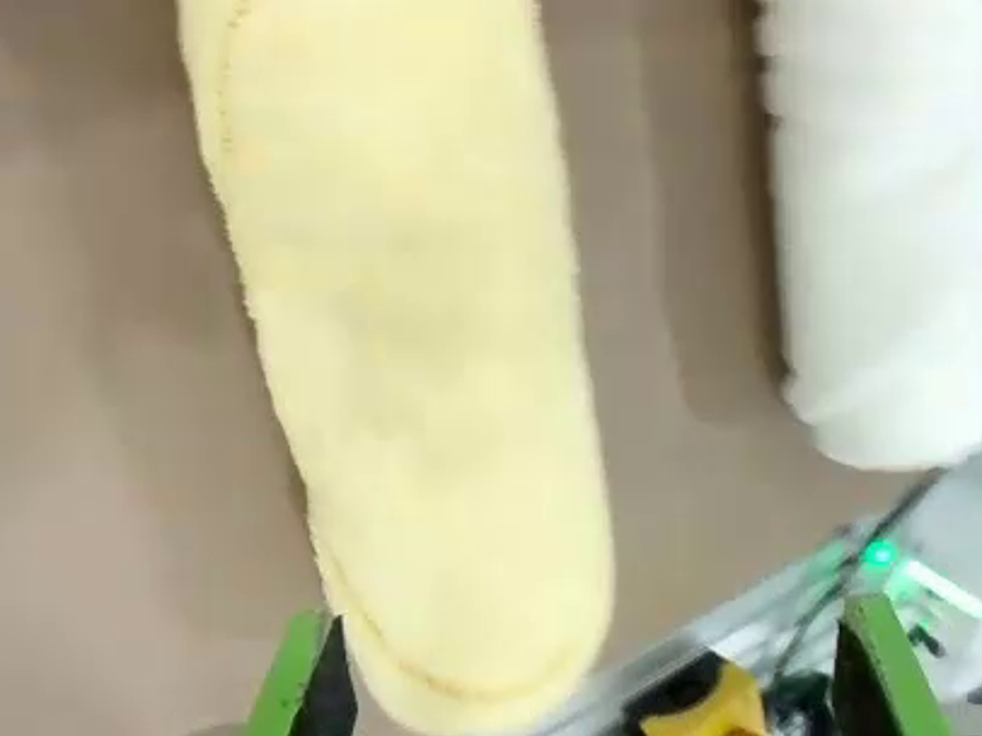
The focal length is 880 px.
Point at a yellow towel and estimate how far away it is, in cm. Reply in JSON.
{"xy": [356, 6], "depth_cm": 15.6}
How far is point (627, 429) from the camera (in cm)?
30.6
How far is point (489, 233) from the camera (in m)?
0.181
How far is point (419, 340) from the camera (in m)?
0.182
